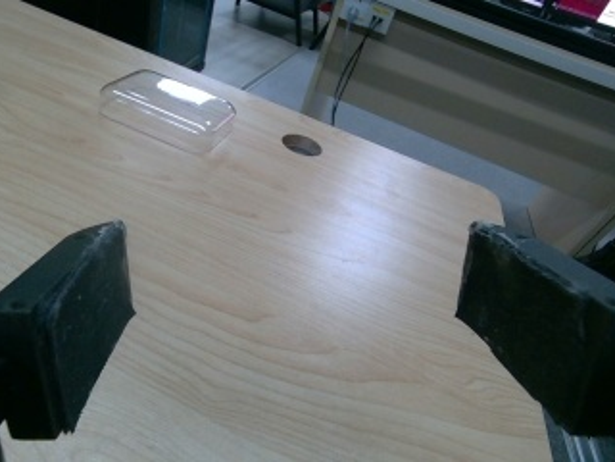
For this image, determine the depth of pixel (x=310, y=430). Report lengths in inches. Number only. 9.9
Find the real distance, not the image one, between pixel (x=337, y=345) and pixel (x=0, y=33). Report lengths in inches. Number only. 23.5
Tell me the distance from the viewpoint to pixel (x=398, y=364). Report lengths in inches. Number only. 12.3
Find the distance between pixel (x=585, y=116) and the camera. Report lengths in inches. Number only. 53.7
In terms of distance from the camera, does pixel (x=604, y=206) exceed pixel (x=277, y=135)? yes
